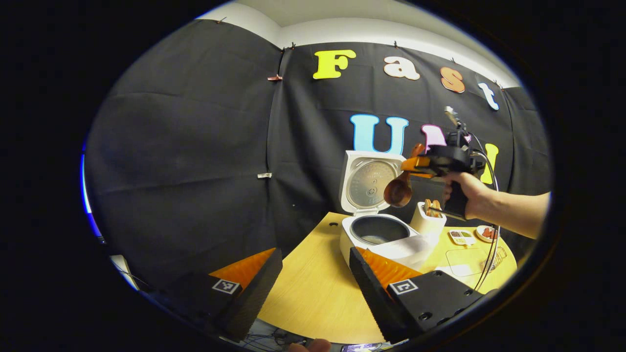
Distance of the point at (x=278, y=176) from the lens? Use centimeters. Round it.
97 cm

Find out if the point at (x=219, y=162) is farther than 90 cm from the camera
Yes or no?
No

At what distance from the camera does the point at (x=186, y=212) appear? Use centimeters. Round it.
47 cm

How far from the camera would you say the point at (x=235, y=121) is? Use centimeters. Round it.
66 cm

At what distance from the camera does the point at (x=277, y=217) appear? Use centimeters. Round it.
99 cm

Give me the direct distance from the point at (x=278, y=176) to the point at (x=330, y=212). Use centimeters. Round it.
42 cm

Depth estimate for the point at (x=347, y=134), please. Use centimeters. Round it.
84 cm

